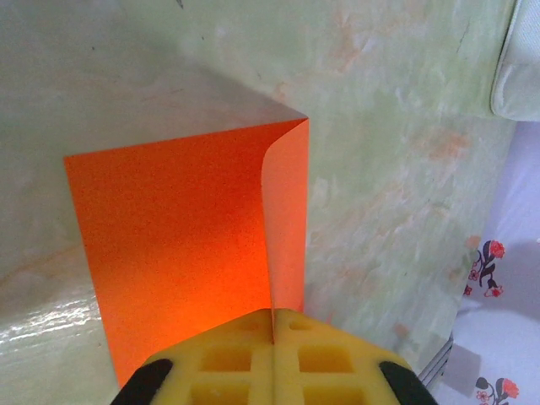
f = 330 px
[request] I'd like the distance from the camera to the surface at (459, 186). Report lengths in inches.
[reply] approx. 14.6 inches
[request] does the camera sit more than 23 inches from the surface at (442, 72)
[reply] nope
[request] how far the surface at (256, 74) from the surface at (442, 72)
Report lengths in inches.
[reply] approx. 7.5 inches
